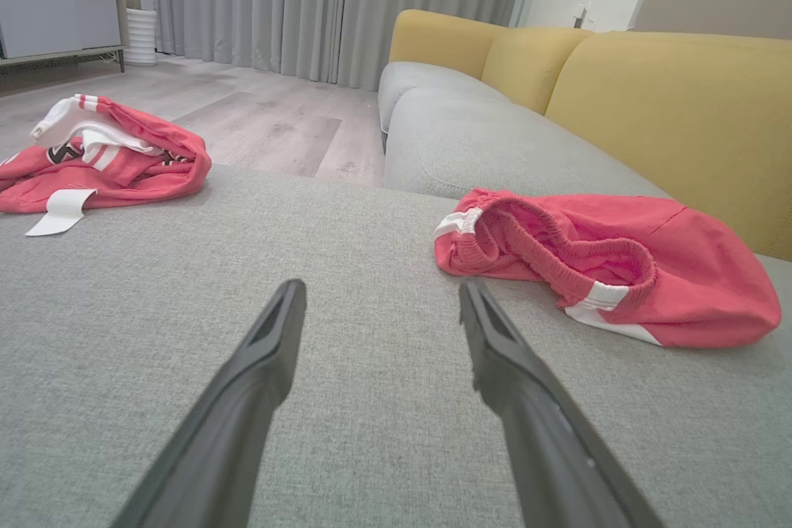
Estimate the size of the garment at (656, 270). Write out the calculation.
True size ~ 23.9 cm
Opposite edges: (457, 211), (780, 307)
Size in the image = sqrt((780 - 457)**2 + (307 - 211)**2) = 337 px
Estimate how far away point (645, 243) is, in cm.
30.4
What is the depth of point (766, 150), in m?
0.653
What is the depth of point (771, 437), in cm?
21.0
